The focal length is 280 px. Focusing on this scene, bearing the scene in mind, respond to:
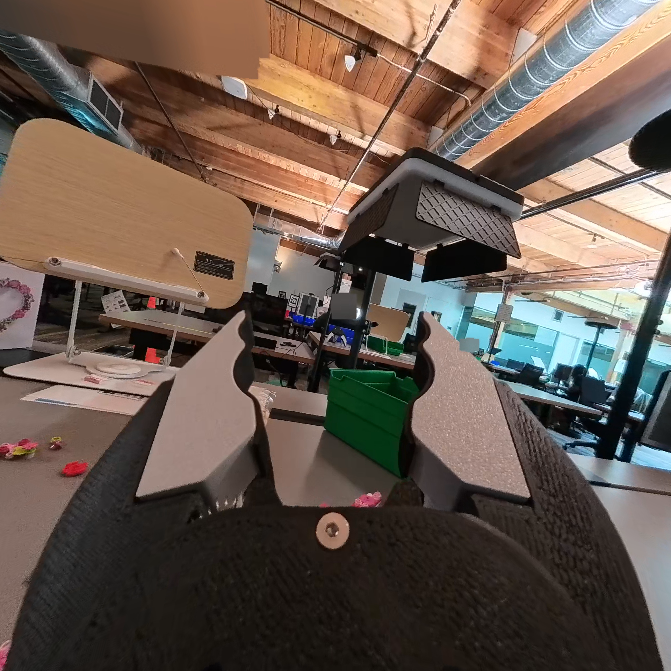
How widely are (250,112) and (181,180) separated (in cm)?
460.3

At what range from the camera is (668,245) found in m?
0.994

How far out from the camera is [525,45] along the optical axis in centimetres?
216.5

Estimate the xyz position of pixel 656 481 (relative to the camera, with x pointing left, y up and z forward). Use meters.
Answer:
(-0.898, -0.408, 0.788)

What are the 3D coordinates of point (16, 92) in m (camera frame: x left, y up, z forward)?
(5.010, 3.813, 4.423)

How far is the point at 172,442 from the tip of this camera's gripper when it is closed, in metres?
0.101

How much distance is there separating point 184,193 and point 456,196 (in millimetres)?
469

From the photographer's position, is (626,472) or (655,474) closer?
(626,472)

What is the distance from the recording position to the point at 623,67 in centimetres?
172.1

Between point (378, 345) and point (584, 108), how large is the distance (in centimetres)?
212.6

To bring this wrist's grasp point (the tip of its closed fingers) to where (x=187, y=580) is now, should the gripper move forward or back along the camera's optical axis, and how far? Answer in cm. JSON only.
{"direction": "back", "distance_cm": 10.9}

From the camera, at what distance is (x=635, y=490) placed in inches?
26.65

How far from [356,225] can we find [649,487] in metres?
0.971

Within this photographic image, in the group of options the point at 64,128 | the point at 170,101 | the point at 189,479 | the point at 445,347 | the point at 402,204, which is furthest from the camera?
the point at 170,101

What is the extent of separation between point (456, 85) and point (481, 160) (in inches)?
28.69

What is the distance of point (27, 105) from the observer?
471.0 centimetres

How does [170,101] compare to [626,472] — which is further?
[170,101]

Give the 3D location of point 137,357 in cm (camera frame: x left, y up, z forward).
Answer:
(124.9, -14.0, 177.6)

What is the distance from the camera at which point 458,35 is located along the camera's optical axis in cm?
207.1

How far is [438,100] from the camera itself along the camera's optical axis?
9.858ft

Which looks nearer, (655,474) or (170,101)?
(655,474)

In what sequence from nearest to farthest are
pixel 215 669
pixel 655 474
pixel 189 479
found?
pixel 215 669 < pixel 189 479 < pixel 655 474

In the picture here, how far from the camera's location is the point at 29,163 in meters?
0.401

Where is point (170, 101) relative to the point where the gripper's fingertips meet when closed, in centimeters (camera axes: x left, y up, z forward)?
(226.0, 317.8, 369.3)

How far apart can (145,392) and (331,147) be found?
4.890m

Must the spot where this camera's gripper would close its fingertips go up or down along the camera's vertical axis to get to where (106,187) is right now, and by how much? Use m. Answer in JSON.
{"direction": "up", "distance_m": 0.223}

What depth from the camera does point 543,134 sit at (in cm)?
219.8
